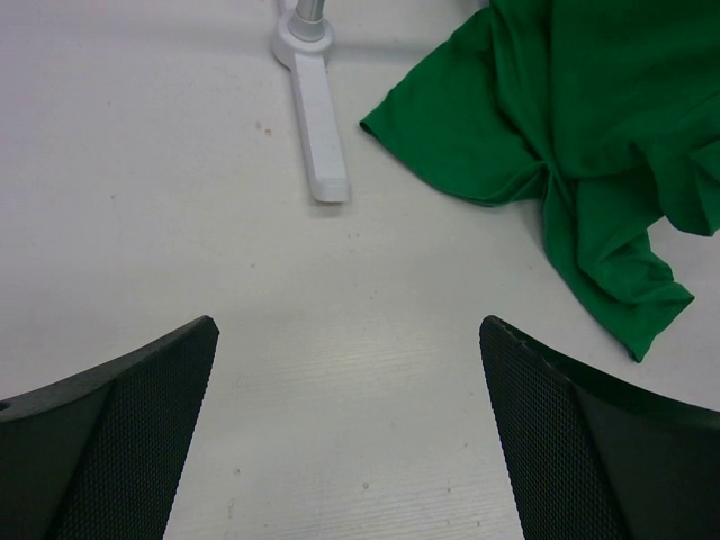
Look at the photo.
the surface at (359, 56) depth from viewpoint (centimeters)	46.4
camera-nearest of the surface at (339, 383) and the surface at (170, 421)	surface at (170, 421)
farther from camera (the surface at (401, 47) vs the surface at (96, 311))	surface at (401, 47)
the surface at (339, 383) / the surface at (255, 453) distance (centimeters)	7.8
